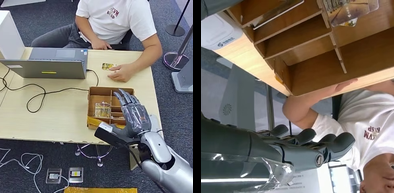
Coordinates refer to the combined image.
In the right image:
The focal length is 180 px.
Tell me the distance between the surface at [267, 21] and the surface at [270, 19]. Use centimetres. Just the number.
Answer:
0.6
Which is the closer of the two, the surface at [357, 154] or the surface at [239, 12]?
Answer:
surface at [239, 12]
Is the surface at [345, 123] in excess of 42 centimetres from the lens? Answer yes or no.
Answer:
Yes.
